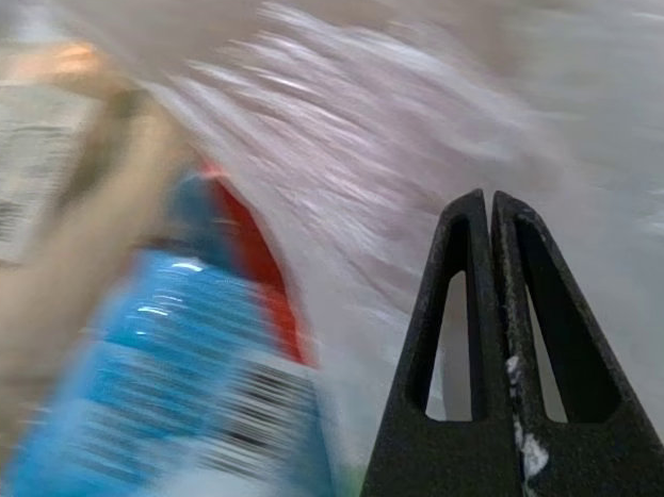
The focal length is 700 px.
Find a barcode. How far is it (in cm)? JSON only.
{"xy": [263, 407], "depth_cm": 15.5}
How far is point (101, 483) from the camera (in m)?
0.15
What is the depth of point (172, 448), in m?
0.15
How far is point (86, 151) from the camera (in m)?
0.23
